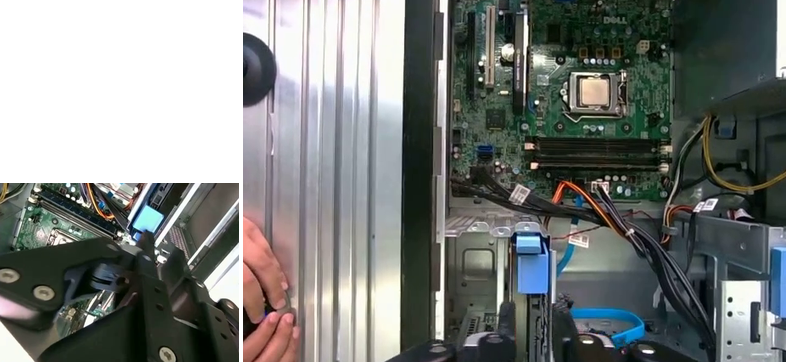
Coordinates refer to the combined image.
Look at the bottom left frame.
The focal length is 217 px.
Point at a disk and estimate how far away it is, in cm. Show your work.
Position in the image: (147, 220)
Opposite edges: (141, 231), (155, 209)
Apparent size = sqrt((155 - 141)^2 + (231 - 209)^2) = 26 px
Physical size ≈ 2.6 cm
Depth = focal length * physical size / apparent size = 217 * 2.6 / 26 = 21.7 cm
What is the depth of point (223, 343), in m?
0.082
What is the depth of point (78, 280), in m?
0.098
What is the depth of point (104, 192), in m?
0.306
